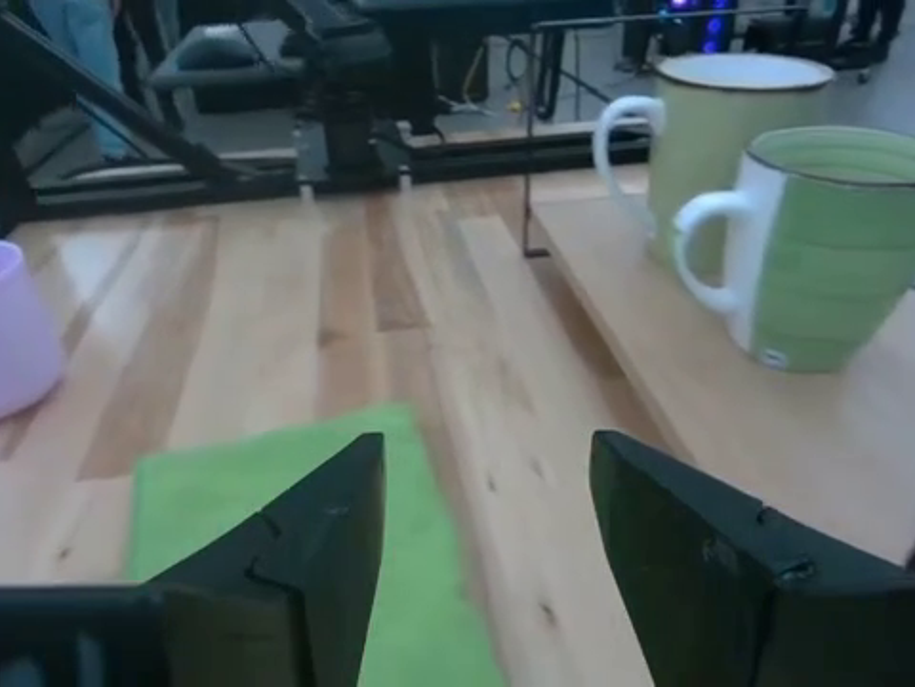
- tip-to-white mug at pixel (729, 132) offset: Right 6.2 inches, then up 1.8 inches, then forward 10.7 inches.
- fingertips to the green mug at pixel (839, 241): 9.3 inches.
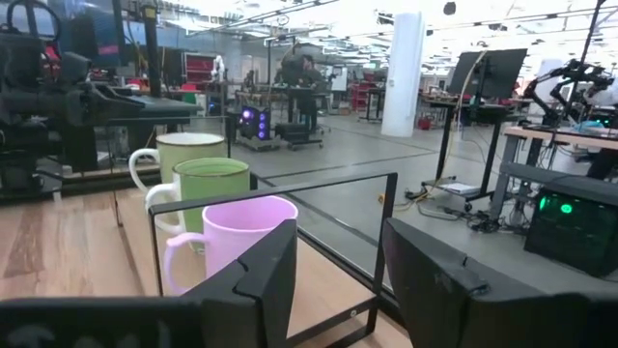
- tip-to-pink mug at pixel (241, 237) offset: Left 2.6 inches, then down 3.1 inches, then forward 4.8 inches.
- fingertips to the green mug at pixel (208, 186): 10.2 inches.
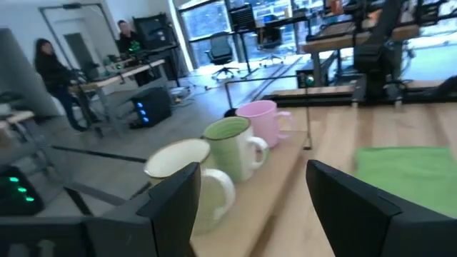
- fingertips to the mugs at pixel (228, 145): 10.7 inches.
